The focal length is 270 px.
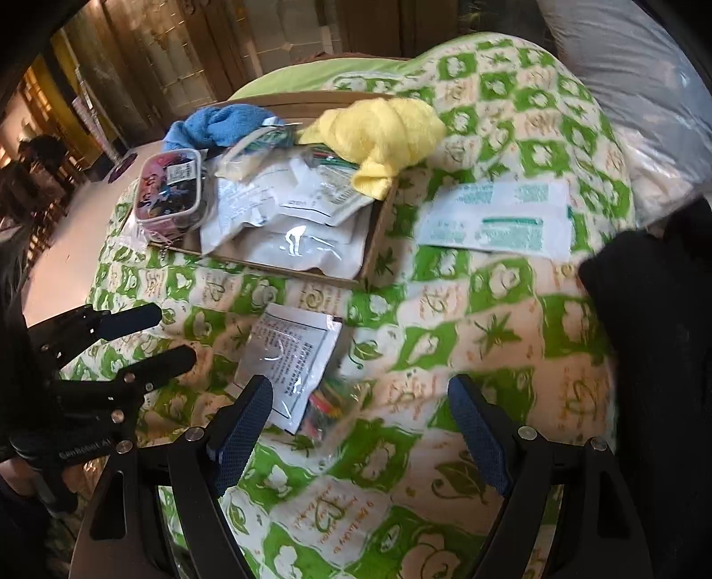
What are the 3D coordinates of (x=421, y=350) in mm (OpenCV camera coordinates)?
(38, 29, 169)

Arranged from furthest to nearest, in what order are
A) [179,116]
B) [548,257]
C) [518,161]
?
[179,116]
[518,161]
[548,257]

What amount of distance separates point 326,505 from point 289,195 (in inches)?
8.44

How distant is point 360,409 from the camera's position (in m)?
0.158

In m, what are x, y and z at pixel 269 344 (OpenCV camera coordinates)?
(-0.068, 0.030, 0.195)

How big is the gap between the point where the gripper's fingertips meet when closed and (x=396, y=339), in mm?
65

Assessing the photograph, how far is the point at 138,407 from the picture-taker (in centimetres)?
10.4

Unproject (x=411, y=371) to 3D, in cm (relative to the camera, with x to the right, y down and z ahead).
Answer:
(3.0, 4.0, 16.0)

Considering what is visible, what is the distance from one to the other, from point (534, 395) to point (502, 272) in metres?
0.083

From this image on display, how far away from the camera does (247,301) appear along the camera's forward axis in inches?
8.51

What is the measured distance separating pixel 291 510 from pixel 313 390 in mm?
81

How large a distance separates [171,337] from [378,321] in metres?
0.190

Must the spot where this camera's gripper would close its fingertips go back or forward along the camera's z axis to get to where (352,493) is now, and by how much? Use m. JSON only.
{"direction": "back", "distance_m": 0.022}

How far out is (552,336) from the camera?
0.111 metres

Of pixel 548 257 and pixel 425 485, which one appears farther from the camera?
pixel 548 257

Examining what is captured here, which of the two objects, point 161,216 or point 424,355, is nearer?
point 424,355

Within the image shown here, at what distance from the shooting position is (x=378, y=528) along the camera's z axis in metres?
0.086

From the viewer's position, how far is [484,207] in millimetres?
190

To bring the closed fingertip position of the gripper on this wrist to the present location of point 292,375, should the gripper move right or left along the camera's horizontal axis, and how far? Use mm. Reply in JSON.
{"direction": "left", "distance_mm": 48}

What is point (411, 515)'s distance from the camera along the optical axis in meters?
0.086

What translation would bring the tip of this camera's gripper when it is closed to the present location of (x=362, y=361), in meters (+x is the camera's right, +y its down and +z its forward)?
(0.000, 0.003, 0.062)

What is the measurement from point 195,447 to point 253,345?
14.0cm

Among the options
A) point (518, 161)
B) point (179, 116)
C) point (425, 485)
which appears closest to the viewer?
point (425, 485)

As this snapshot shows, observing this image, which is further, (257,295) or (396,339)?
(257,295)

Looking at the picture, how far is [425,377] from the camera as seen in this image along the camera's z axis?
149 mm

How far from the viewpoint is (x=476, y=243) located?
0.183m

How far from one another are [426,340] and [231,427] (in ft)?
0.422
